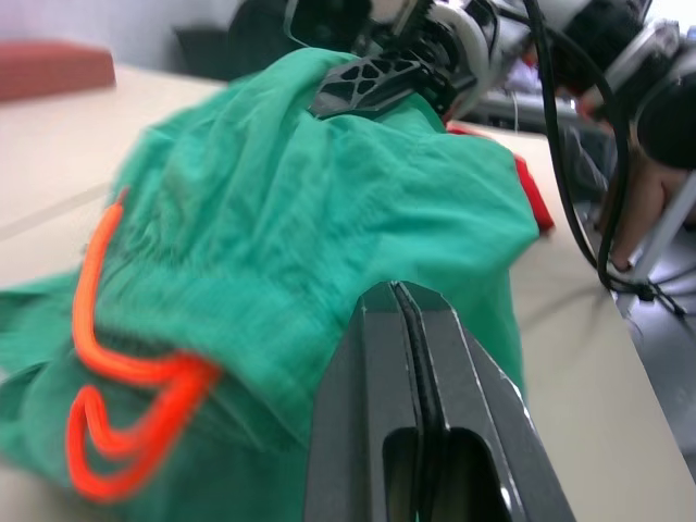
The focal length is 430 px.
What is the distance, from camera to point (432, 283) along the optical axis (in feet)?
0.36

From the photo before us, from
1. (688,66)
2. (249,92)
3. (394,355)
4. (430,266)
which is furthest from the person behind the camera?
(688,66)

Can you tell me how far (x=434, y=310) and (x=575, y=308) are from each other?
0.26m

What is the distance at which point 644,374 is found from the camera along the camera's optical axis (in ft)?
0.80

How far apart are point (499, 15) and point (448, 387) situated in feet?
0.84

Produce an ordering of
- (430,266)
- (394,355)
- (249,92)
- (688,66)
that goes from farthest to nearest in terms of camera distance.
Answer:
(688,66)
(249,92)
(430,266)
(394,355)

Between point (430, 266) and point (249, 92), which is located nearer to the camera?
point (430, 266)

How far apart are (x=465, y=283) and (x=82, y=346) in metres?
0.10

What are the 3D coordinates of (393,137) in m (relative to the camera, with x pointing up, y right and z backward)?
(0.041, 0.016, -0.145)

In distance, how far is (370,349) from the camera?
0.07 m

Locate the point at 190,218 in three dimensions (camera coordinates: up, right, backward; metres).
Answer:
(0.012, -0.045, -0.124)

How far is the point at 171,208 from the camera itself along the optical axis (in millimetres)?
131

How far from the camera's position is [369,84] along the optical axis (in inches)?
7.35

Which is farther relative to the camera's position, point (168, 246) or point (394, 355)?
point (168, 246)

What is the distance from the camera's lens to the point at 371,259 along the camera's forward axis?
113mm

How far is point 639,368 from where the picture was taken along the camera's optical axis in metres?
0.25

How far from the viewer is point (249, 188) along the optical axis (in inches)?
4.94

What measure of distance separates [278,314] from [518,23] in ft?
0.82

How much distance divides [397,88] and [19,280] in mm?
227

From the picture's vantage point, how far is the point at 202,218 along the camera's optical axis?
126 millimetres

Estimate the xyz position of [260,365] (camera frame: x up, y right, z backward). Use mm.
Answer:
(-21, -17, -87)

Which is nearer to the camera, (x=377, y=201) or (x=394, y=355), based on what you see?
(x=394, y=355)
